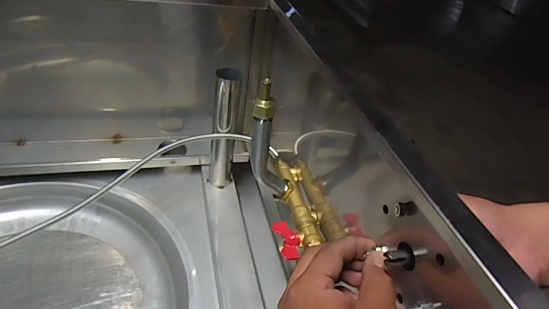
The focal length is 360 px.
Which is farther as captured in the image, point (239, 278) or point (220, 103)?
point (220, 103)

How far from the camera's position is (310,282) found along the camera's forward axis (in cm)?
24.1

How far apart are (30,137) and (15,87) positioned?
0.194 metres

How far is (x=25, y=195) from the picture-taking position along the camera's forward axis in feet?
1.841

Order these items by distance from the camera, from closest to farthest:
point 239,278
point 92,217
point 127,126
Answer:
point 239,278
point 92,217
point 127,126

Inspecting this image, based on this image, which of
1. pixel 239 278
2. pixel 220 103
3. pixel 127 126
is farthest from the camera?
pixel 127 126

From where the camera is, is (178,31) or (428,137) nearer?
(178,31)

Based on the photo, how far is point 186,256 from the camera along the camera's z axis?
1.669ft

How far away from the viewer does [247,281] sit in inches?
17.96

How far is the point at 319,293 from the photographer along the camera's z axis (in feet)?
0.769

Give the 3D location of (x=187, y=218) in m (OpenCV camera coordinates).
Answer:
(-0.134, 0.098, 0.548)

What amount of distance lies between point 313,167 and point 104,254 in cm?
38.5

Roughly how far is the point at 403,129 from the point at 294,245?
215.3cm

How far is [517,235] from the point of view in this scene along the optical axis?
26.3 centimetres

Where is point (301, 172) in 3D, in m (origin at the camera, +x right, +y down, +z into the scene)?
(0.035, 0.023, 0.457)

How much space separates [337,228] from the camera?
15.23 inches

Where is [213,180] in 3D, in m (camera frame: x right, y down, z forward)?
(-0.101, 0.043, 0.590)

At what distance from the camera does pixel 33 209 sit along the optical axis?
56.5cm

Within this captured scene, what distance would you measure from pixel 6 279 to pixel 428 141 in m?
2.416

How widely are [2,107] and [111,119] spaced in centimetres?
19.3

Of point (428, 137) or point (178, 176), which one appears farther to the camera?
point (428, 137)

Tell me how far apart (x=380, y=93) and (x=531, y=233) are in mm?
2344

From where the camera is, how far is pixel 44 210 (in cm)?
56.6
